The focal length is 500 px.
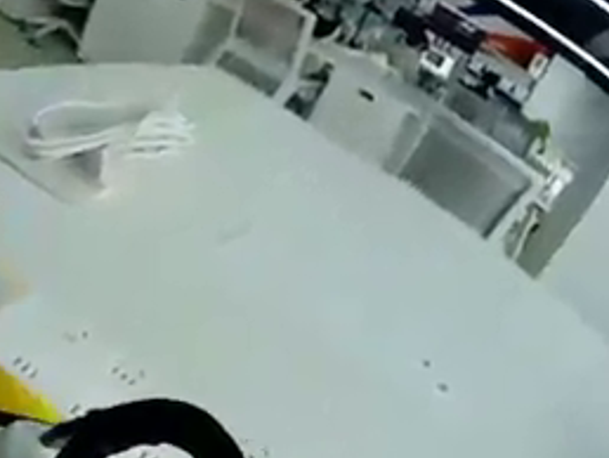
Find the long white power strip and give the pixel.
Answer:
(123, 357)

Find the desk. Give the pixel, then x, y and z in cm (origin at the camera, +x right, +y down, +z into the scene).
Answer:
[435,404], at (13.6, 17.4, 47.3)

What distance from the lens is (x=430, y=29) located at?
467.3cm

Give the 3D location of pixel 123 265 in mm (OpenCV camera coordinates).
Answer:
(-154, 31, 410)

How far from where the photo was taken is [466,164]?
155.4 cm

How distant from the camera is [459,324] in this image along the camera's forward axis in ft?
2.189

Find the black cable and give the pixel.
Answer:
(149, 421)

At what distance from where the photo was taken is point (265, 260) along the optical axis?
53.8 centimetres

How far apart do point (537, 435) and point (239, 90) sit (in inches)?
36.05

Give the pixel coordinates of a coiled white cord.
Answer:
[105,131]

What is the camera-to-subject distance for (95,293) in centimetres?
36.3

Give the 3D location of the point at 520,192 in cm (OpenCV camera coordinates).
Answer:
(69.2, -12.3, 149.5)

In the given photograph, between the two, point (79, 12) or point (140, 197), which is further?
point (79, 12)

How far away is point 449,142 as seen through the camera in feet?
5.098

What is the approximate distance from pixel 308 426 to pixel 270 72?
2.221m

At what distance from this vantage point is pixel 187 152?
673 mm

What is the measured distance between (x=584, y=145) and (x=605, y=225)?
2.481 m

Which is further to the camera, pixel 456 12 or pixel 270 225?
pixel 456 12

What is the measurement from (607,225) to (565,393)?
2.078 meters

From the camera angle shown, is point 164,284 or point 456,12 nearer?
point 164,284

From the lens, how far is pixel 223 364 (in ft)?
1.220
